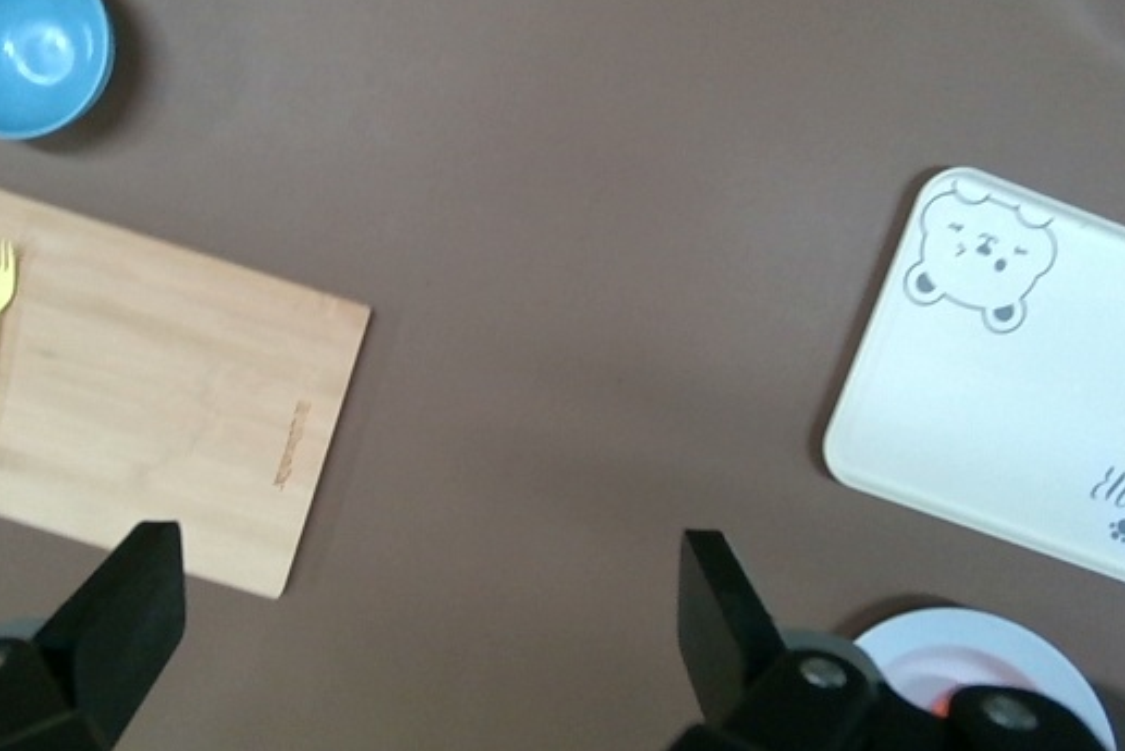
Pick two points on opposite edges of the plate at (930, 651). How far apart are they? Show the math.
Real span ≈ 18.7 cm
Edges: (859, 638), (1096, 695)
Span in the image = √((1096 - 859)² + (695 - 638)²) = 244 px
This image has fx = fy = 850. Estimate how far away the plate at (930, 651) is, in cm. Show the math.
Depth = focal length × real span / span in the image = 850 × 18.7 / 244 = 65.1 cm
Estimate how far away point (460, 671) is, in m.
0.674
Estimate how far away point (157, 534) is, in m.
0.141
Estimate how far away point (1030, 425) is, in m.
0.675
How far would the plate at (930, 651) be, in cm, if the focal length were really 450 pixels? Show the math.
Depth = focal length × real span / span in the image = 450 × 18.7 / 244 = 34.5 cm
